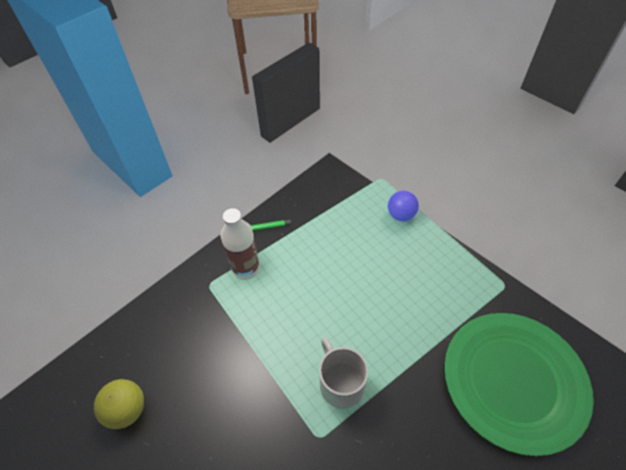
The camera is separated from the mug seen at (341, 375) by 0.821 m.
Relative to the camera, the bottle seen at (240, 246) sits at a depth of 0.846 m.
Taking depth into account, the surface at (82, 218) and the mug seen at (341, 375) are 1.691 m apart.
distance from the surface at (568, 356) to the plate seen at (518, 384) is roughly 0.105 m
